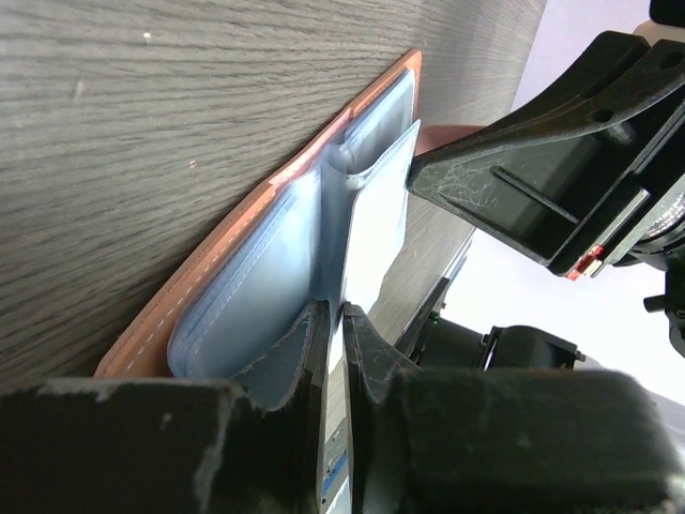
Figure out whether the pale credit card at (377, 230) lies left or right of the hand.
right

Moving forward 8 cm along where it's aimed, does the hand stay short of the pale credit card at (377, 230)?
Nope

